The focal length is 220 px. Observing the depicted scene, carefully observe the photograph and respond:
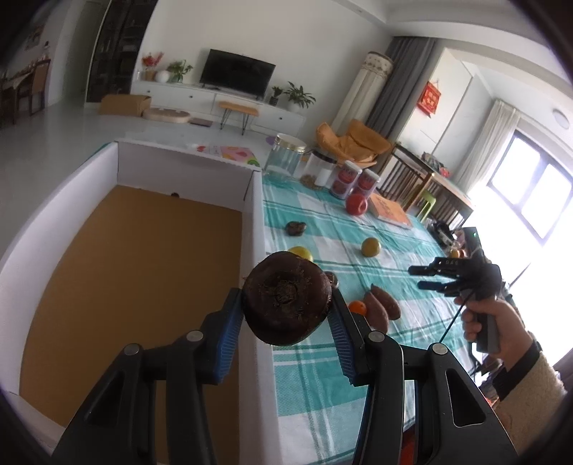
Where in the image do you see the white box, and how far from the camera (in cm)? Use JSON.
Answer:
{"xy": [255, 221], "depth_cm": 29.1}

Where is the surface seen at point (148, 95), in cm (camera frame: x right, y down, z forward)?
(-172.4, -180.3, 199.0)

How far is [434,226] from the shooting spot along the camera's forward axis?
1029 millimetres

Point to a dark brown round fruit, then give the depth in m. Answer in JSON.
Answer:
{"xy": [286, 297], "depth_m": 0.106}

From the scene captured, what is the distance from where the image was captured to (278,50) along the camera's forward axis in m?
2.079

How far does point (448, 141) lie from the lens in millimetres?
2397

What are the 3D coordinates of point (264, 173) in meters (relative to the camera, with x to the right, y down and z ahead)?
(-0.058, -0.187, 0.635)

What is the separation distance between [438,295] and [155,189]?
0.796 metres

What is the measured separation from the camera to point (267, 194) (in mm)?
562

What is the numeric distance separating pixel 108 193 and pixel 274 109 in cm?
268.1

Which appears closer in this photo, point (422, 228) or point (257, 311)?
point (257, 311)

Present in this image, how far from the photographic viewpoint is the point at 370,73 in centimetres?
215.6

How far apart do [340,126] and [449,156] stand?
1.848 m

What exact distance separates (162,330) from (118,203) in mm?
266

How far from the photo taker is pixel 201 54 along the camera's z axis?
6.349ft

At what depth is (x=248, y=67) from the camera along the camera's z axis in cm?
217.7

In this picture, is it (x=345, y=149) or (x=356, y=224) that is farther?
(x=345, y=149)

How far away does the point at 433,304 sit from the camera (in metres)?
0.491

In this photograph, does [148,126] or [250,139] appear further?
[250,139]
